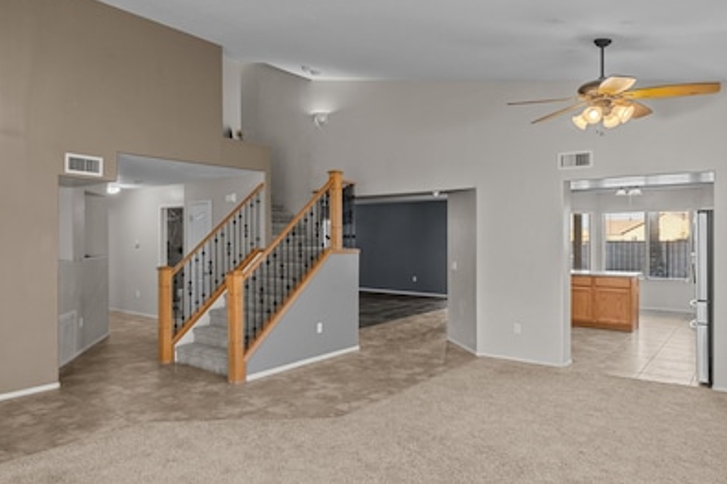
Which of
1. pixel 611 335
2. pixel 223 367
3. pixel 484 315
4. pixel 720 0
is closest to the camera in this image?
pixel 720 0

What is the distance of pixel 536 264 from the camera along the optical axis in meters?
7.12

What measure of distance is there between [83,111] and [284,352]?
135 inches

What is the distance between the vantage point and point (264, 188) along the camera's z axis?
8.17 metres

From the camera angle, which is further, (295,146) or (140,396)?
(295,146)

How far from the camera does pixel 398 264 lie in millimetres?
15467

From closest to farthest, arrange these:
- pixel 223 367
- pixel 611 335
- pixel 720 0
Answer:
pixel 720 0 < pixel 223 367 < pixel 611 335

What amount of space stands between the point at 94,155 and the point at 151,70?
126 cm

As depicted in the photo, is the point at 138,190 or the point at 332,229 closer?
the point at 332,229

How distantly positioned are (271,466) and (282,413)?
1137 millimetres

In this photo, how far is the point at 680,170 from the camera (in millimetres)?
6232

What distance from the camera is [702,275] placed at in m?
6.31

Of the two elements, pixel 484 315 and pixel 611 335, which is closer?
pixel 484 315

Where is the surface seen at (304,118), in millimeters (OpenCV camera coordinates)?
(-1028, -2081, 9406)

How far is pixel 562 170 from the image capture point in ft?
22.8

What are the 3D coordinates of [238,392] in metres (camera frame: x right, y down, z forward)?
(-1.24, 1.48, 5.40)

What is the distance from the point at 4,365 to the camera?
4962 mm

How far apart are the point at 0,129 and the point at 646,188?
1079cm

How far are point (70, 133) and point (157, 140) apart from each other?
3.46ft

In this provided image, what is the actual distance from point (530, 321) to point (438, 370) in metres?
1.36

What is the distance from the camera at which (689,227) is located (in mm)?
11543

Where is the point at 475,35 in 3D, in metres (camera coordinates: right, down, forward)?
(0.94, -1.78, 5.02)

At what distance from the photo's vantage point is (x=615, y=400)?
18.6ft
